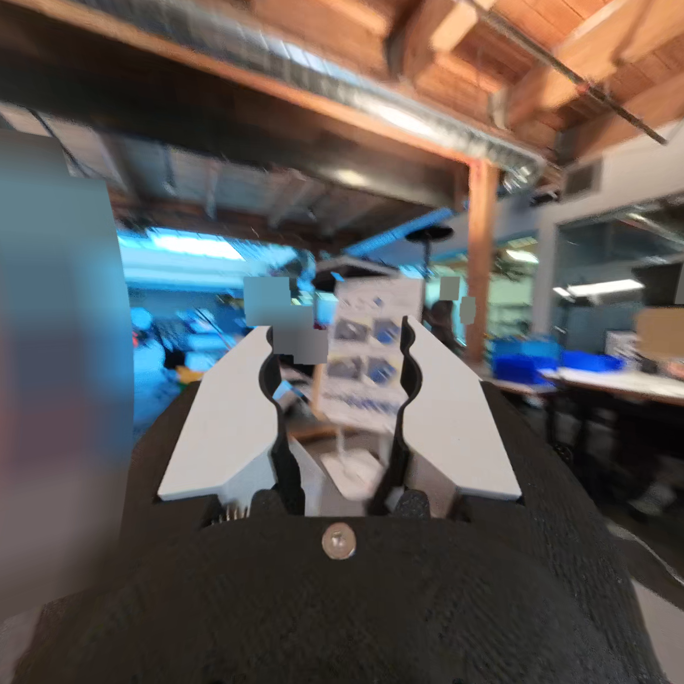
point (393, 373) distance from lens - 0.807 metres.
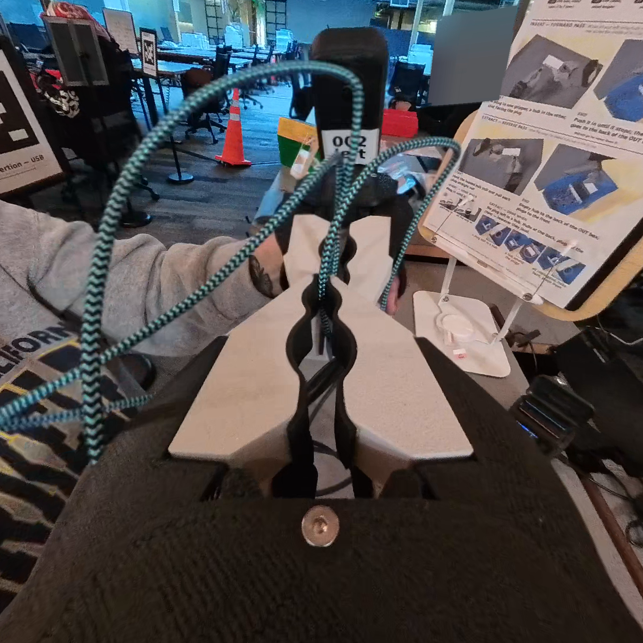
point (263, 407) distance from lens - 0.076 metres.
